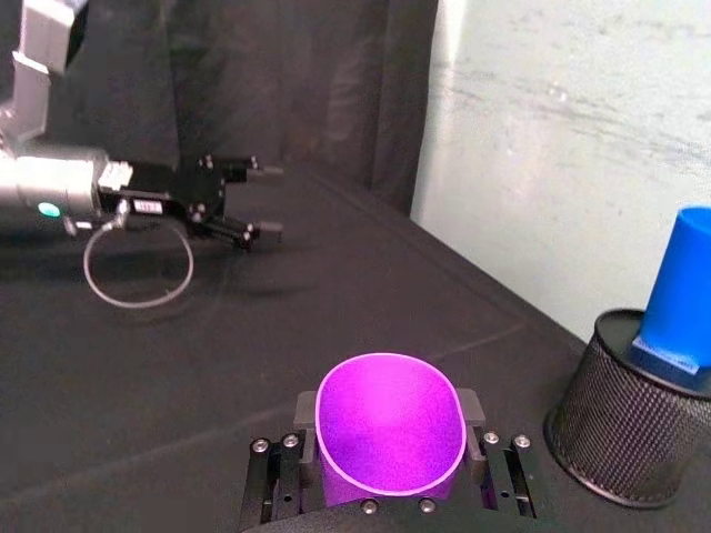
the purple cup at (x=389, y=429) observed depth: 6.8 in
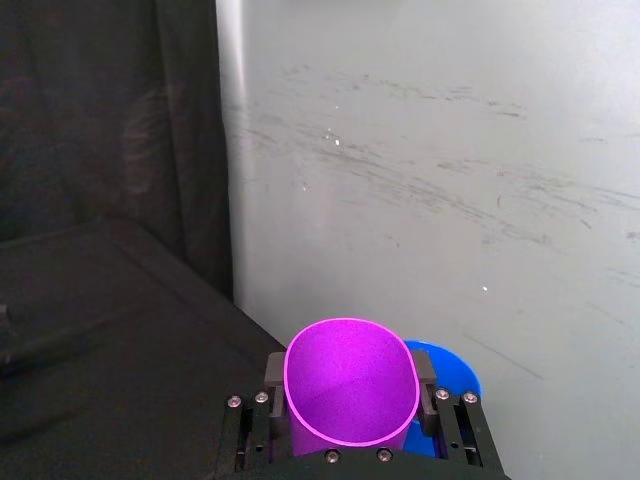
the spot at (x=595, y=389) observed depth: 18.9 in
